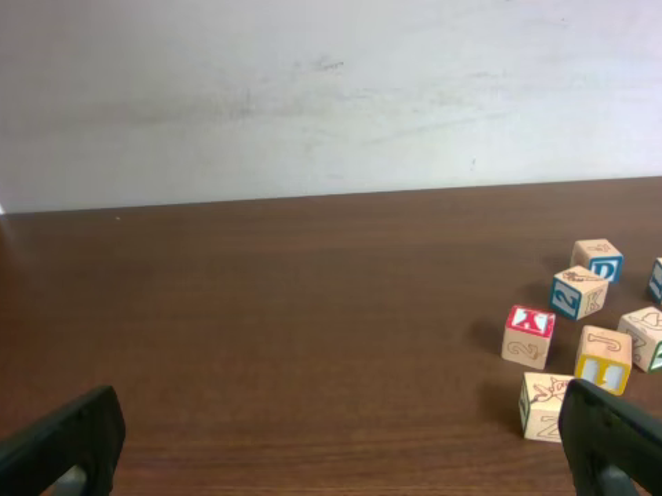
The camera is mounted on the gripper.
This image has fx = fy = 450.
<question>Sideways adjustment for the red-faced cube @ [528, 323] in mm?</question>
<answer>right 134</answer>
<question>Forward distance along the approach axis, fingertips to the blue-marked cube @ [596, 255] in mm? Just the number.</question>
<answer>282</answer>
<question>If the gripper were to line up with the blue-marked cube @ [596, 255], would it shift left or right?</question>
<answer>right</answer>
